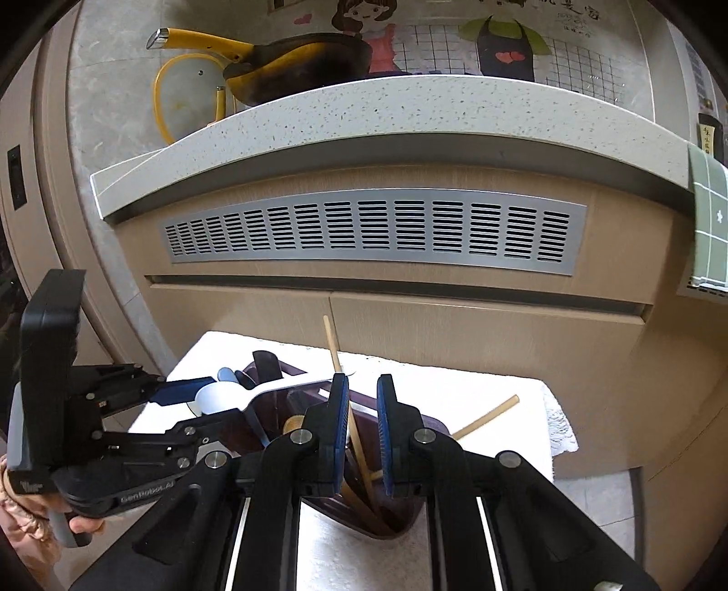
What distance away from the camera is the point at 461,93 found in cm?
16.1

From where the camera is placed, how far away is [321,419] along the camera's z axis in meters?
0.090

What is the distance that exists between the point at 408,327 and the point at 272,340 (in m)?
0.224

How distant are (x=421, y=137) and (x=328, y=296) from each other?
0.720 feet

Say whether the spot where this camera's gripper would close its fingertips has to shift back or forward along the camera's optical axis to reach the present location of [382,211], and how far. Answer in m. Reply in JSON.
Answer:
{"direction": "forward", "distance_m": 0.137}

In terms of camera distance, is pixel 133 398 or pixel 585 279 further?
pixel 585 279

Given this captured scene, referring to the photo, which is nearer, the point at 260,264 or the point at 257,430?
the point at 257,430

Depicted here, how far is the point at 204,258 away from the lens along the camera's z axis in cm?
37.6

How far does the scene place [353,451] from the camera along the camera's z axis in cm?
19.2

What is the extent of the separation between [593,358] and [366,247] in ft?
1.098

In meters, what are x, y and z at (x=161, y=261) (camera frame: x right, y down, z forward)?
(-0.370, -0.087, 0.414)

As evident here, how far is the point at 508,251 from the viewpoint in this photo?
249mm

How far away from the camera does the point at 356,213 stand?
0.275 m

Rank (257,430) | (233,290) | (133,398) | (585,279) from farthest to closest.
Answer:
(233,290)
(585,279)
(257,430)
(133,398)

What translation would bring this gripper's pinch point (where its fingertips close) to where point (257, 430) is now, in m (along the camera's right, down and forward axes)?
(-0.081, 0.056, 0.057)

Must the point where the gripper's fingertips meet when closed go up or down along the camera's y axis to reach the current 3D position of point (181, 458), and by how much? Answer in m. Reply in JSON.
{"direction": "down", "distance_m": 0.044}

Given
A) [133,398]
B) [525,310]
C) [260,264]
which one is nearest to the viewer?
[133,398]

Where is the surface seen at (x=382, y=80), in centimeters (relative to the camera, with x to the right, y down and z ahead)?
(1.7, -18.5, 17.1)

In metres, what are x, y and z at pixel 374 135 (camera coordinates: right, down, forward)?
(0.010, -0.148, 0.206)

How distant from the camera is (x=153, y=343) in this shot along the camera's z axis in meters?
0.546

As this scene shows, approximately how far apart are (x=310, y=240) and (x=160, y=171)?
246mm

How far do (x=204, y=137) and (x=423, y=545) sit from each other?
0.468m

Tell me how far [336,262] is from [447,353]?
180mm

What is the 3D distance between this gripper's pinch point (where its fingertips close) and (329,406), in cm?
3.4

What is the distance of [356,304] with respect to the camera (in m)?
0.347

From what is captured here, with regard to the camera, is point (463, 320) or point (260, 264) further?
point (260, 264)

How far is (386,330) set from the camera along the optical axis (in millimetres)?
355
